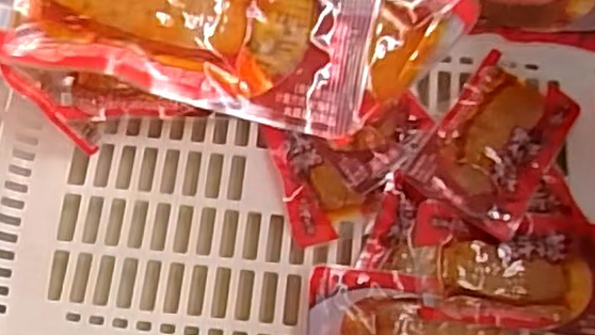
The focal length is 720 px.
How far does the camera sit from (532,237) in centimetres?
40.1

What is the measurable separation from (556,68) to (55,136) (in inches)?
12.22

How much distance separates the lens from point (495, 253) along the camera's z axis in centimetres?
39.2

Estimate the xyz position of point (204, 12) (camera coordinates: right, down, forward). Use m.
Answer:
(-0.028, -0.047, 0.220)

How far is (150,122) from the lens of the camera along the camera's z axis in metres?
0.433

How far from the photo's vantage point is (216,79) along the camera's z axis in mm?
220

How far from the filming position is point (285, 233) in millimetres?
416

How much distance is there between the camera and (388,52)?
0.238 meters

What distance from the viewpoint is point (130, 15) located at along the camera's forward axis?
8.33 inches

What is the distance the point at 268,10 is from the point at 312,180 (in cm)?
19.8

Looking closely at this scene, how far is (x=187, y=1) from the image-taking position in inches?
8.57

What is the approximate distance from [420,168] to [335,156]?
0.157 ft

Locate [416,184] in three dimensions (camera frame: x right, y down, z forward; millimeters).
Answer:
(66, 9, 404)

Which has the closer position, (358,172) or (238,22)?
(238,22)

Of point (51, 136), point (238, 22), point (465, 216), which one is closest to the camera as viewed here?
point (238, 22)

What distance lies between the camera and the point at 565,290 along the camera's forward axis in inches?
15.46

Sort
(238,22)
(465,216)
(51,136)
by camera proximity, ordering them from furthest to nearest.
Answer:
1. (51,136)
2. (465,216)
3. (238,22)

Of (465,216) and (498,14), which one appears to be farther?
(498,14)

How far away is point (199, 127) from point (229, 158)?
0.026m

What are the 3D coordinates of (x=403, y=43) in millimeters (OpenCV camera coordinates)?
(34, -40, 238)

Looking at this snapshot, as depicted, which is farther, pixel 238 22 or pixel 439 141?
pixel 439 141

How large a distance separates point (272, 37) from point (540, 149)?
24.2 cm

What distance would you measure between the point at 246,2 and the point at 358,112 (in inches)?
1.94
